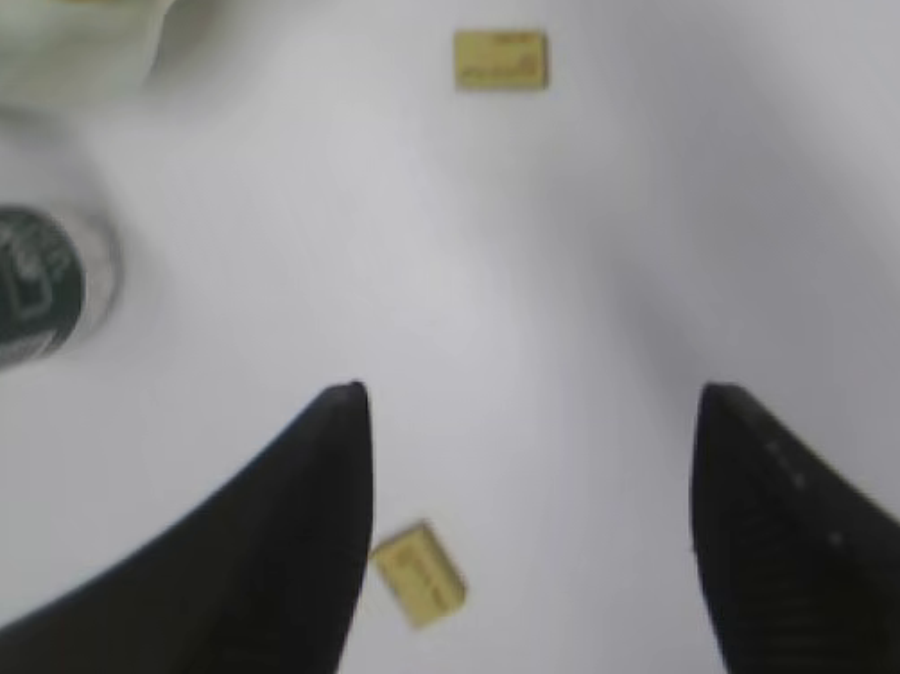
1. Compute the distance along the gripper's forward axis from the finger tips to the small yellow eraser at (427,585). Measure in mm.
150
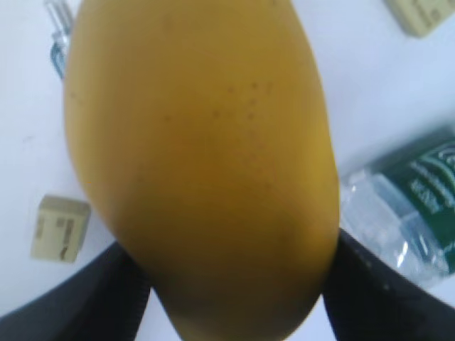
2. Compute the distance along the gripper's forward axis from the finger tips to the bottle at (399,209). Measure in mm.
38
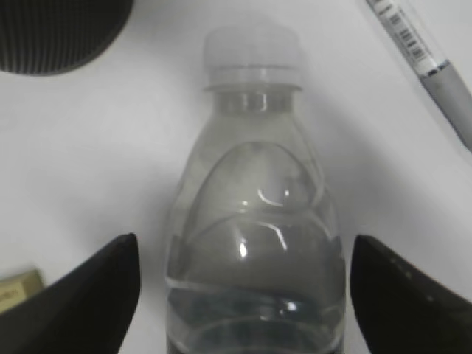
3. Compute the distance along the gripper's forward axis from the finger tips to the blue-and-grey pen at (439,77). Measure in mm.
42
